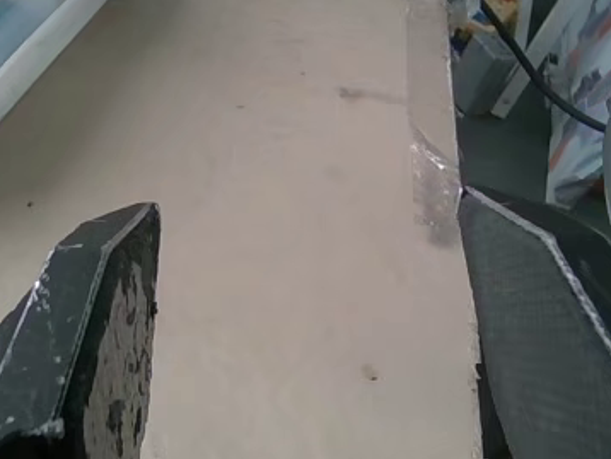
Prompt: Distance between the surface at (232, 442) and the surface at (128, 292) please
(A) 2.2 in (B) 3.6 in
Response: (B) 3.6 in

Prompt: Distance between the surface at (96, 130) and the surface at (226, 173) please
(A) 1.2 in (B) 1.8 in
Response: (B) 1.8 in

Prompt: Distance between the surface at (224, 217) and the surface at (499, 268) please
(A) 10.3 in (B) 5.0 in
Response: (B) 5.0 in

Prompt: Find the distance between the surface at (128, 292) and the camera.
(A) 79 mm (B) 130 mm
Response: (A) 79 mm

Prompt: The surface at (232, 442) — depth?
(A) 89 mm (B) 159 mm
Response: (B) 159 mm

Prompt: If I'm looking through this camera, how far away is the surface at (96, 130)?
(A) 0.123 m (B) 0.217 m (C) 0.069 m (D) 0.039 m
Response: (B) 0.217 m

